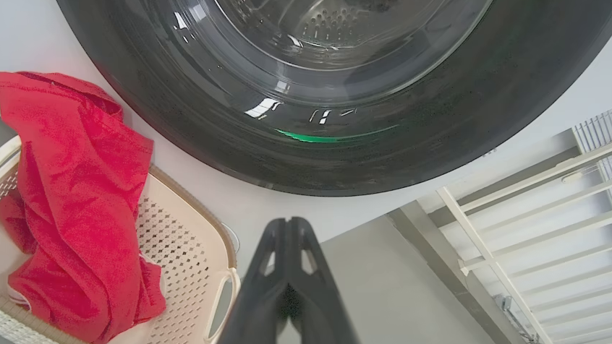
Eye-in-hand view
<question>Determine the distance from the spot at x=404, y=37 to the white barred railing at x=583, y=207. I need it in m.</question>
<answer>1.40 m</answer>
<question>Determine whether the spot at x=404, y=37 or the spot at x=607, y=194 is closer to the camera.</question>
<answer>the spot at x=404, y=37</answer>
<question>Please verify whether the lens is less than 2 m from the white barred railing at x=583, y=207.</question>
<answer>yes</answer>
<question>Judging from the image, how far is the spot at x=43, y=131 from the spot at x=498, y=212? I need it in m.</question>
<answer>1.55 m</answer>
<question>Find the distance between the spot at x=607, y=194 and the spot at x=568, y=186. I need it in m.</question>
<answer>0.13 m</answer>
